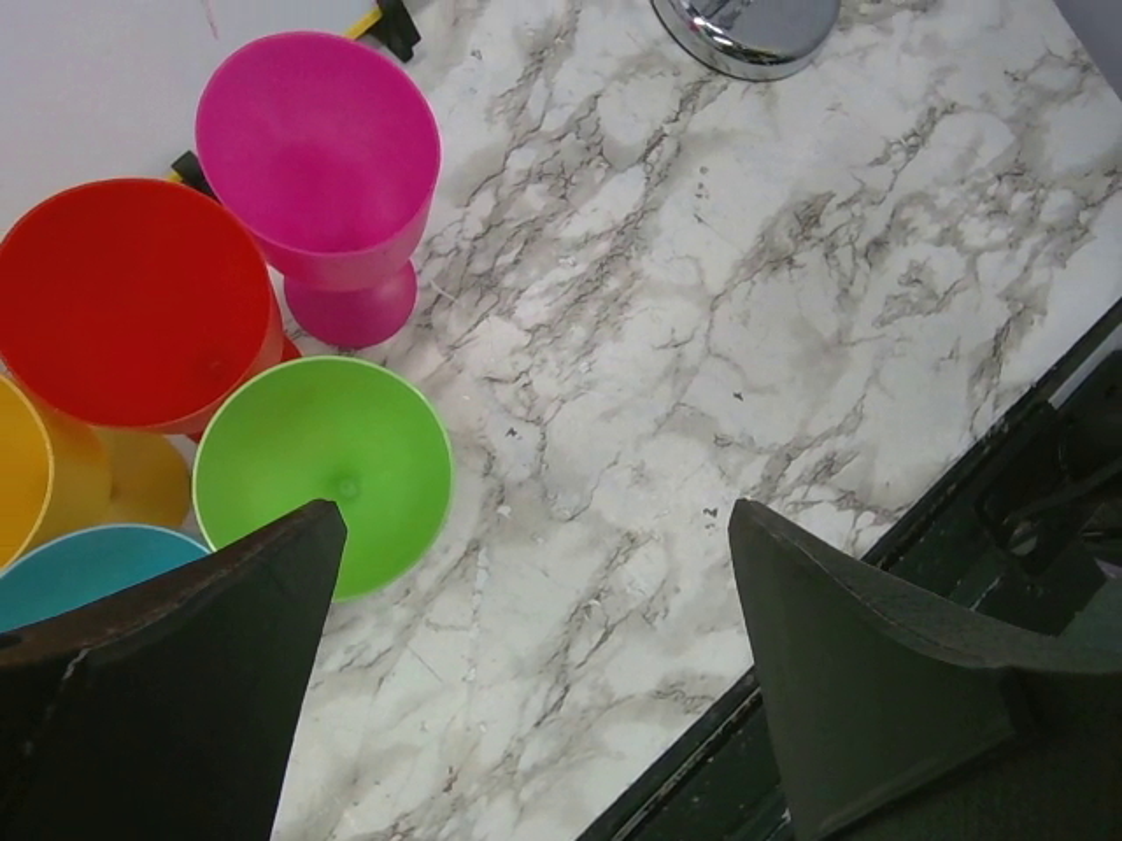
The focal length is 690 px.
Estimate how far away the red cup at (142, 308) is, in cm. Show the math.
Physical size ~ 8.6 cm
Edge pixels: (142, 179), (142, 428)
Apparent size = 428 - 179 = 249 px
Distance = focal length * physical size / apparent size = 690 * 8.6 / 249 = 23.8 cm
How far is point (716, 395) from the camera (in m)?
0.450
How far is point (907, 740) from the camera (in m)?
0.074
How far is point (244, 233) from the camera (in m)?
0.231
